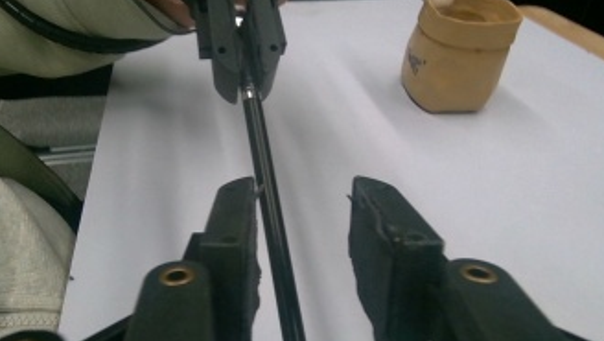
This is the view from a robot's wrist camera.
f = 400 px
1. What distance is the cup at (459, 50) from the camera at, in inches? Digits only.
12.1
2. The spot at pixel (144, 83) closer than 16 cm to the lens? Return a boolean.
false
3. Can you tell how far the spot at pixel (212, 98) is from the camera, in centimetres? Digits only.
33.7
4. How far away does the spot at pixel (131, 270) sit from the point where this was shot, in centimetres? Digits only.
20.5
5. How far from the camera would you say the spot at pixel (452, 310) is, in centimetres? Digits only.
6.6
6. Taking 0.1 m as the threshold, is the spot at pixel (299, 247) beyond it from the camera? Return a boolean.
true
